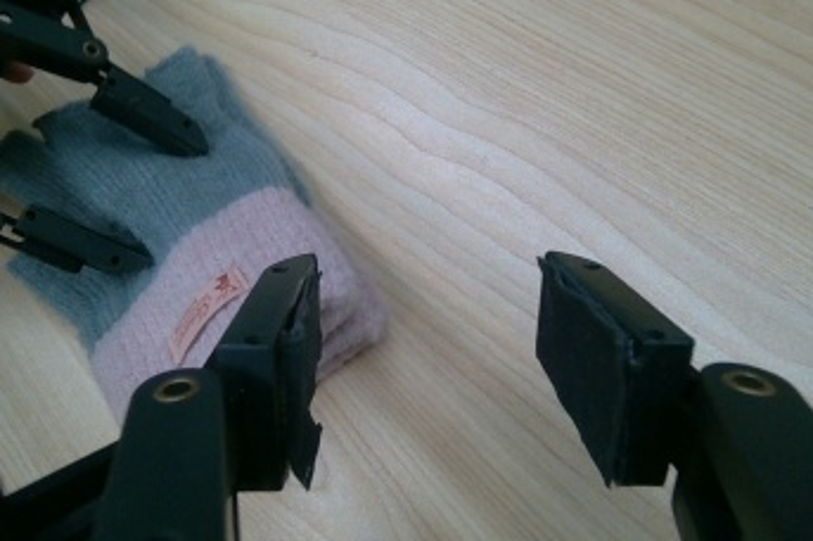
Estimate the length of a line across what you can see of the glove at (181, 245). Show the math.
Actual size ≈ 9.7 cm
Opposite edges: (72, 321), (290, 170)
Size in the image = √((290 - 72)² + (321 - 170)²) = 265 px
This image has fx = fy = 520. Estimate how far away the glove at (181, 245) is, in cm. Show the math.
Distance from the camera = focal length × actual size / size in the image = 520 × 9.7 / 265 = 19.0 cm
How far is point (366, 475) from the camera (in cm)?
15.9
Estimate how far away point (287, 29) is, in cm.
23.2
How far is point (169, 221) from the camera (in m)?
0.184
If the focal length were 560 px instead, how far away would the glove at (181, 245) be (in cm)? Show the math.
Distance from the camera = focal length × actual size / size in the image = 560 × 9.7 / 265 = 20.5 cm
